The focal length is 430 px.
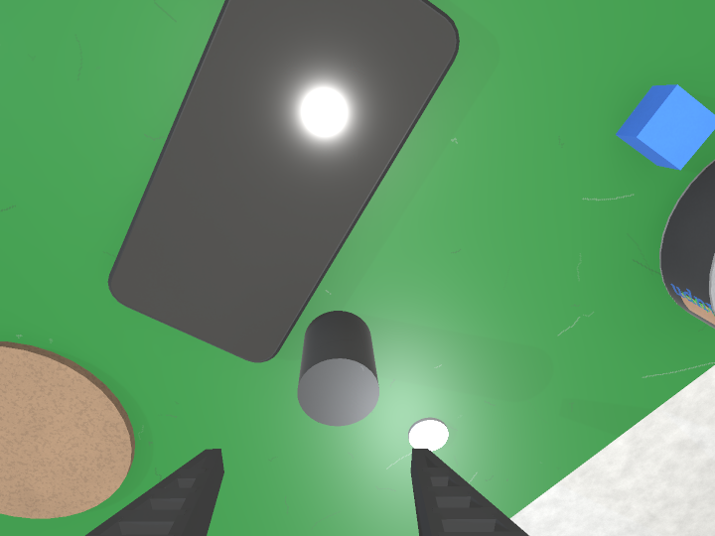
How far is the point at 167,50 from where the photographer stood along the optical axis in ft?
0.49

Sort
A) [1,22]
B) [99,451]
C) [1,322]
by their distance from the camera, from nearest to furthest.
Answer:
[1,22] < [1,322] < [99,451]

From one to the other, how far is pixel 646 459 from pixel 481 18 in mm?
1625

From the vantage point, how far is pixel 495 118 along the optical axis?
162 millimetres

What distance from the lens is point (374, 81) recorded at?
0.15 m

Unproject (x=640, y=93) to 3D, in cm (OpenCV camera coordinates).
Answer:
(10.7, -6.6, 16.2)

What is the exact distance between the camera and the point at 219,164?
156 millimetres

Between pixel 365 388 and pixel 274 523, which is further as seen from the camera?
pixel 274 523

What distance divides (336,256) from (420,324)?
52 mm

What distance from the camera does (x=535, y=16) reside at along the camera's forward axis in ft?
0.49

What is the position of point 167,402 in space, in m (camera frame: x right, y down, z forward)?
(-0.090, 0.063, 0.202)

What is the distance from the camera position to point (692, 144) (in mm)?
157

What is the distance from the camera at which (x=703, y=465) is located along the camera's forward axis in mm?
1364

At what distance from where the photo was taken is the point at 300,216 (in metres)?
0.16

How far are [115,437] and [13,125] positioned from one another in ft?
0.46

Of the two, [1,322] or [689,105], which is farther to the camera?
[1,322]

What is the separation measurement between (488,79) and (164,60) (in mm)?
116
